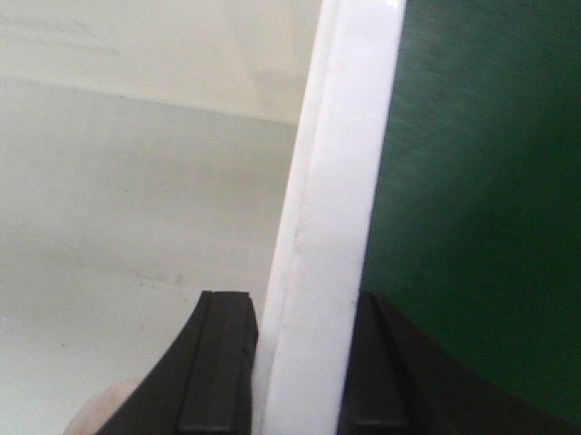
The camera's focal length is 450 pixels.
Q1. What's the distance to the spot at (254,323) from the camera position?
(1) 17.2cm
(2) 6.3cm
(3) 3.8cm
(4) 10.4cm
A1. (4) 10.4cm

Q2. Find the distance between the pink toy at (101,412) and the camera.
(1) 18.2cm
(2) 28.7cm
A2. (2) 28.7cm

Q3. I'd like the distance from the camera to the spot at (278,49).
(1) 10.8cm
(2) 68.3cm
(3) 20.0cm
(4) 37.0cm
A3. (3) 20.0cm

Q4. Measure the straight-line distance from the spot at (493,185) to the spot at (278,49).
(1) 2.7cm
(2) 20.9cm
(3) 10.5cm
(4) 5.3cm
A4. (2) 20.9cm

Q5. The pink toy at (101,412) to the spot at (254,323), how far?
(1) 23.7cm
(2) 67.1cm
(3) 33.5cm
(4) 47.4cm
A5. (1) 23.7cm

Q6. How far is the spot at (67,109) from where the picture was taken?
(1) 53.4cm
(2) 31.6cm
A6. (2) 31.6cm

